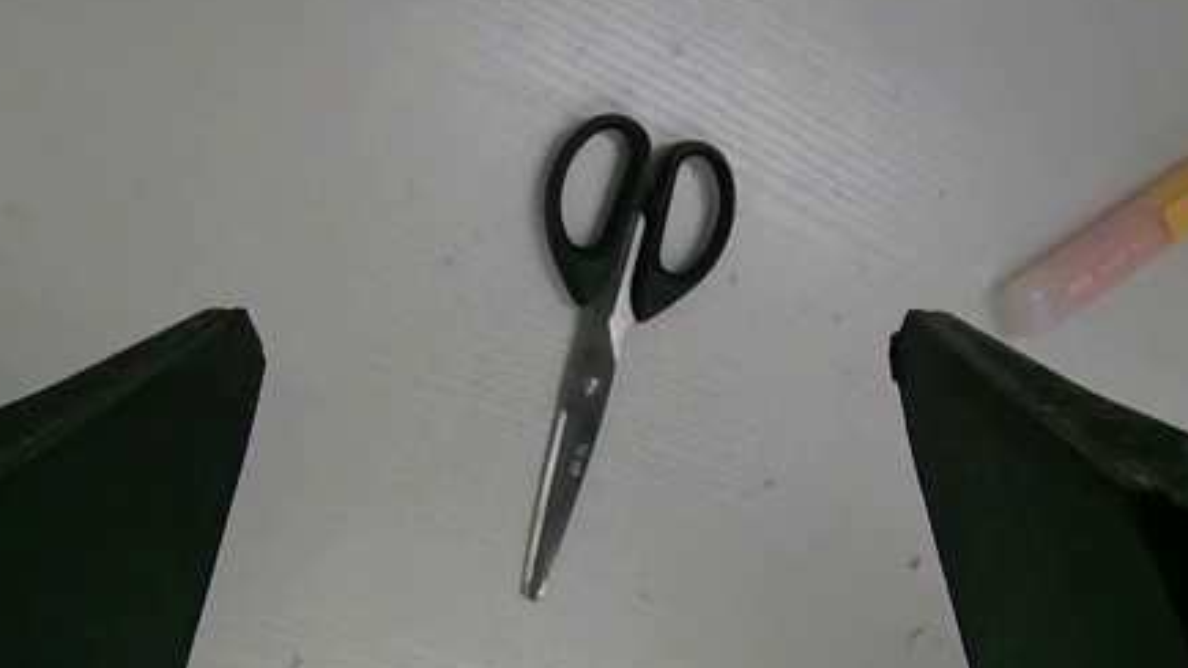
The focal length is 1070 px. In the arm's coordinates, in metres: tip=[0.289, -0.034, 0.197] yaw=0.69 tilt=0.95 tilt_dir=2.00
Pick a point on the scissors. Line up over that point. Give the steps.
Scissors: at (620, 280)
Spot straight below the gripper: (387, 278)
Error right in the picture ≈ 0.074 m
Error up in the picture ≈ -0.001 m
Picture right, in the arm's axes = (cos(yaw), sin(yaw)) = (cos(0.69), sin(0.69)) = (0.771, 0.637)
Picture up, in the arm's axes = (-sin(yaw), cos(yaw)) = (-0.637, 0.771)
Move = error right · picture right + error up · picture up = 0.074 · (0.771, 0.637) + (-0.001) · (-0.637, 0.771) = (0.058, 0.046) m
Target = tip + move = (0.289, -0.034) + (0.058, 0.046) = (0.347, 0.012) m
Length of the move = √(0.058² + 0.046²) = 0.074 m
Already lined up (within 0.02 m)? 0.074 ≥ 0.02, so no
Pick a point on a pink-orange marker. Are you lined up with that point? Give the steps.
Pink-orange marker: at (1161, 214)
Spot straight below the gripper: (387, 278)
Error right in the picture ≈ 0.295 m
Error up in the picture ≈ 0.020 m
Picture right, in the arm's axes = (cos(yaw), sin(yaw)) = (cos(0.69), sin(0.69)) = (0.771, 0.637)
Picture up, in the arm's axes = (-sin(yaw), cos(yaw)) = (-0.637, 0.771)
Move = error right · picture right + error up · picture up = 0.295 · (0.771, 0.637) + 0.020 · (-0.637, 0.771) = (0.215, 0.203) m
Target = tip + move = (0.289, -0.034) + (0.215, 0.203) = (0.504, 0.169) m
Length of the move = √(0.215² + 0.203²) = 0.296 m
Lined up (within 0.02 m)? 0.296 ≥ 0.02, so no
